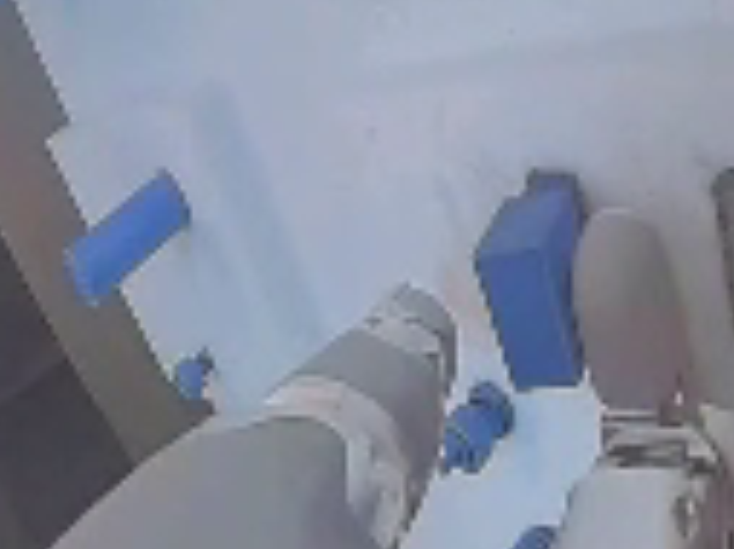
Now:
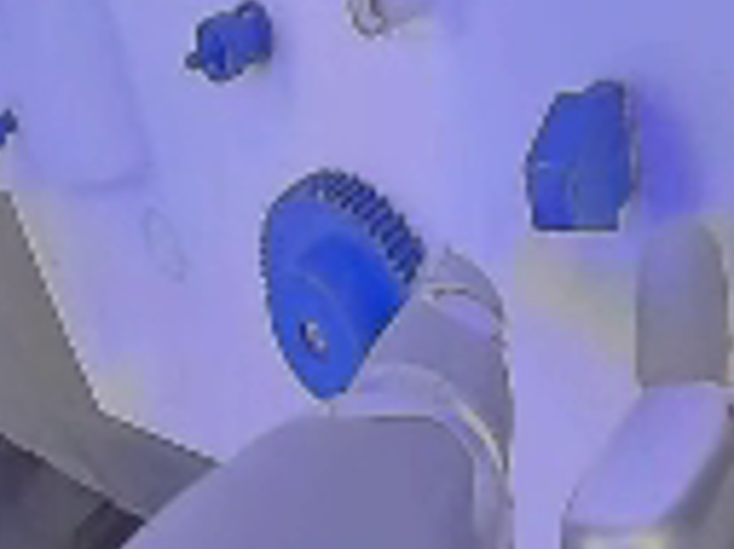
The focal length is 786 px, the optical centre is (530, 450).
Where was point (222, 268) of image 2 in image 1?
[447, 534]
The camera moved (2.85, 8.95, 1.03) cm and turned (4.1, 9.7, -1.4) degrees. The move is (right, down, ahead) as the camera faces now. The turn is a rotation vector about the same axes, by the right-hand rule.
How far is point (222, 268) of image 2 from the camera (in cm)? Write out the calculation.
Match in image 1: (447, 534)
Lens distortion: too large to triangulate
Depth ≈ 24.8 cm
